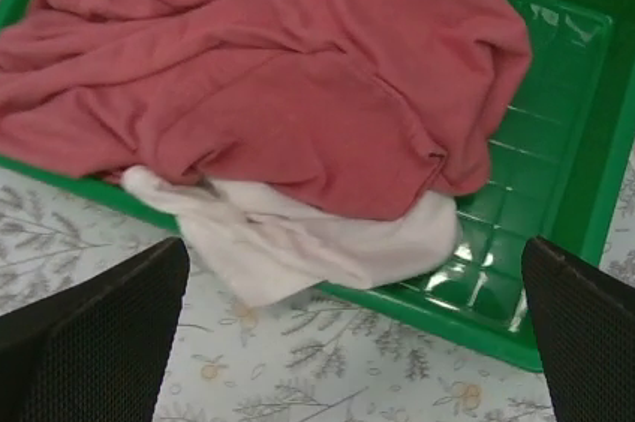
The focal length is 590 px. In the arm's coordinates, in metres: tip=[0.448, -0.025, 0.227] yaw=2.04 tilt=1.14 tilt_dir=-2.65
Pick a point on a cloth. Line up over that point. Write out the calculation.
Cloth: at (276, 30)
Going straight down, the gripper lands at: (376, 294)
Gap right in the image ≈ -0.054 m
Gap up in the image ≈ 0.145 m
Image right, in the arm's axes = (cos(yaw), sin(yaw)) = (cos(2.04), sin(2.04)) = (-0.452, 0.892)
Image up, in the arm's axes = (-sin(yaw), cos(yaw)) = (-0.892, -0.452)
Move = gap right × image right + gap up × image up = -0.054 × (-0.452, 0.892) + 0.145 × (-0.892, -0.452) = (-0.105, -0.114) m
Target = tip + move = (0.448, -0.025) + (-0.105, -0.114) = (0.343, -0.139) m
Distance to move = √((-0.105)² + (-0.114)²) = 0.155 m
Lined up before moving (within 0.02 m)? 0.155 ≥ 0.02, so no
